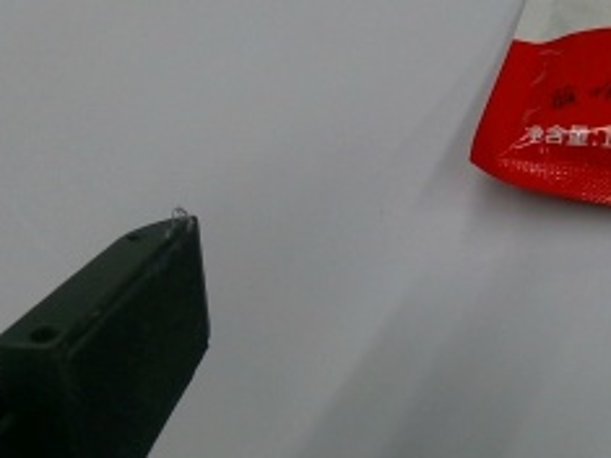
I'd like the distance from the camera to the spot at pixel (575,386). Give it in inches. 5.1 in
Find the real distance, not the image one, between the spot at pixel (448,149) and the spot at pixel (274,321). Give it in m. 0.077 m
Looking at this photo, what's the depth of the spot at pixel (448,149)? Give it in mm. 178 mm
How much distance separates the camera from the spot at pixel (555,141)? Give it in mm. 152 mm
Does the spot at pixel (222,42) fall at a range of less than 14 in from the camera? yes
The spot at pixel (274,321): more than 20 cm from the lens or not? no
